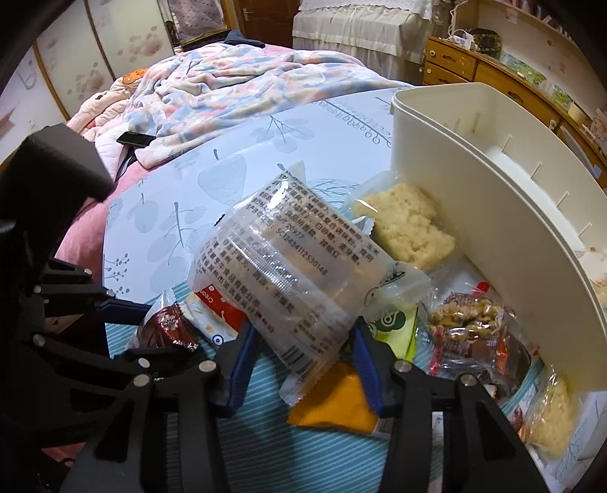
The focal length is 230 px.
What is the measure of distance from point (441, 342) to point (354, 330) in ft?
0.21

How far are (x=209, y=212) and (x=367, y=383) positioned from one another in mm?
189

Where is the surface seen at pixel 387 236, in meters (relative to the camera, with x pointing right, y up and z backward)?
(0.052, 0.016, -0.139)

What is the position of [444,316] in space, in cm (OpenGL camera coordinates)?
(8.7, -3.5, -12.2)

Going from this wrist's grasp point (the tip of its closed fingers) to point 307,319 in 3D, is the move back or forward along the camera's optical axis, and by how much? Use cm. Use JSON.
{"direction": "back", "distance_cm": 2.5}

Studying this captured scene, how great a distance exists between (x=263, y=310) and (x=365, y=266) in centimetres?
5.4

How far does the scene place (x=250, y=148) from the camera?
240mm

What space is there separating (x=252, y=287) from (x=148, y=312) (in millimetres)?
78

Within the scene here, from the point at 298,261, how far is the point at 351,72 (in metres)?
0.87

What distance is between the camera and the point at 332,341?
107 millimetres

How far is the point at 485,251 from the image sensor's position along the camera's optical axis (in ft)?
0.43

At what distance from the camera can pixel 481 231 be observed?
0.13 m

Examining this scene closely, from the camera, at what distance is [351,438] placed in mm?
108

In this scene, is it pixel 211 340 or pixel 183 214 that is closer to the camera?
pixel 211 340

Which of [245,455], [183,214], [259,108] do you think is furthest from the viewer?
[259,108]

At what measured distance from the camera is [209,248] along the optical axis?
4.66 inches

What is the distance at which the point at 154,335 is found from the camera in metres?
0.11

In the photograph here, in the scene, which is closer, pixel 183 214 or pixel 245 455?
pixel 245 455

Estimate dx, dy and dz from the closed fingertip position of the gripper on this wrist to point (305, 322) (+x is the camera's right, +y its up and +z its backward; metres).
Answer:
(-0.001, 0.008, 0.025)

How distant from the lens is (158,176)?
0.794ft

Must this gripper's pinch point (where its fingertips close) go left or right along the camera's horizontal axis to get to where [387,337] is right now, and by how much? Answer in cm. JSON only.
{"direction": "right", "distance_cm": 4.7}

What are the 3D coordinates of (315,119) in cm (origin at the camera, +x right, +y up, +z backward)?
(1.4, 18.2, -25.8)

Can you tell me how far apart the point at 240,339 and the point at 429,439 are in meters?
0.08

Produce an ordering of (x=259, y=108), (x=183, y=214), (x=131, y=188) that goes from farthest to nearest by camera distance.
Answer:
(x=259, y=108)
(x=131, y=188)
(x=183, y=214)

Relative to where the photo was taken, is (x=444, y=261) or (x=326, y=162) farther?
(x=326, y=162)

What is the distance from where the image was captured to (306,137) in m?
0.24

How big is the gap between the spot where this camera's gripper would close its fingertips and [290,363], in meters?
0.03
